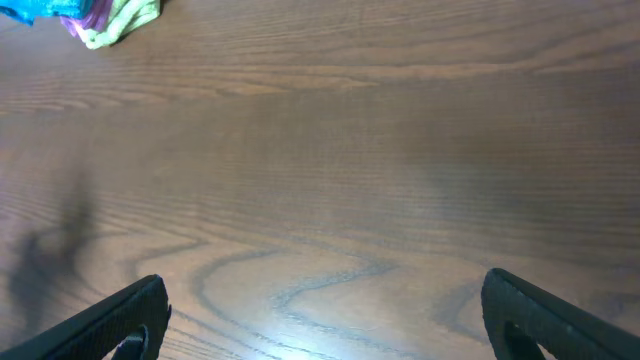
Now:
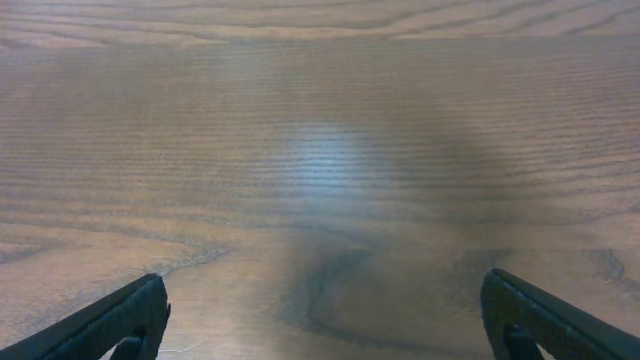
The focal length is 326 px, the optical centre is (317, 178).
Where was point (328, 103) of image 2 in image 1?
[470, 145]
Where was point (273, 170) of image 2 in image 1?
[424, 205]
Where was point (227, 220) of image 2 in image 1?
[391, 243]
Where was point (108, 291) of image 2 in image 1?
[316, 285]
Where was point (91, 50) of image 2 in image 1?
[275, 95]
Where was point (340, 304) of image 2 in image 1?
[478, 316]
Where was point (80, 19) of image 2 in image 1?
[262, 67]
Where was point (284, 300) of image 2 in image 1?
[435, 307]
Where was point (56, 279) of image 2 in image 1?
[284, 272]
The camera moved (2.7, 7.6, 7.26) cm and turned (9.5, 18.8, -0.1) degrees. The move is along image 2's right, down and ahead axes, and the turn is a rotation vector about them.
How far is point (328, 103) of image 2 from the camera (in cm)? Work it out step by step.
Match in image 1: (470, 145)
Lens distortion: small
Without the rotation = (470, 145) rotated by (-9.5, -18.8, 0.1) degrees = (353, 200)
Shift in y = 200 - 103 = 97 px
Pixels from centre = 200 - 178 = 22 px
Depth = (focal length * move down - pixels from centre * move ahead) / shift = (326 * 7.6 - 22 * 7.26) / 97 = (2477.6 - 159.72) / 97 = 2317.88 / 97 = 23.9 cm
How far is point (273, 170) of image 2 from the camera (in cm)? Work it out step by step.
Match in image 1: (424, 205)
Lens distortion: small
Without the rotation = (424, 205) rotated by (-9.5, -18.8, 0.1) degrees = (314, 258)
Shift in y = 258 - 170 = 88 px
Pixels from centre = 258 - 178 = 80 px
Depth = (focal length * move down - pixels from centre * move ahead) / shift = (326 * 7.6 - 80 * 7.26) / 88 = (2477.6 - 580.8) / 88 = 1896.8 / 88 = 21.6 cm
